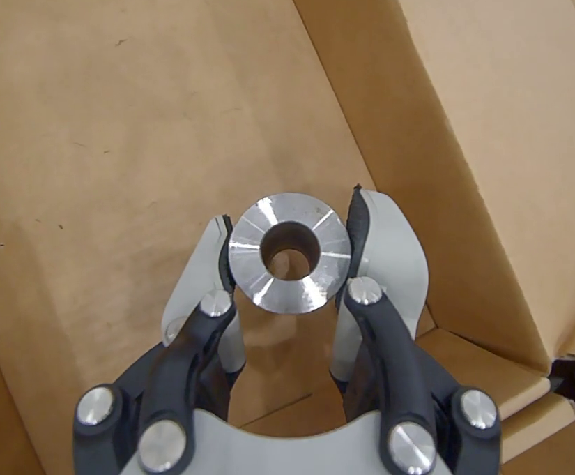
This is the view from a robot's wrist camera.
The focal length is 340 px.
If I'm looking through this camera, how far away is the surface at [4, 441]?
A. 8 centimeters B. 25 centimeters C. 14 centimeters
C.
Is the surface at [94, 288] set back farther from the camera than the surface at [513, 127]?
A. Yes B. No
A.
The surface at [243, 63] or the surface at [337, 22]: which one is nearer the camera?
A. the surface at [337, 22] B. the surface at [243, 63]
A.
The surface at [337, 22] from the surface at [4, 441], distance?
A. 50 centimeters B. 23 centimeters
B.
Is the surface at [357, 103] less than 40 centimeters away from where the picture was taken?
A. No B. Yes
B.
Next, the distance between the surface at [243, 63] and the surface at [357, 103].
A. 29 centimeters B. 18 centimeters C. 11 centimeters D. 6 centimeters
D.
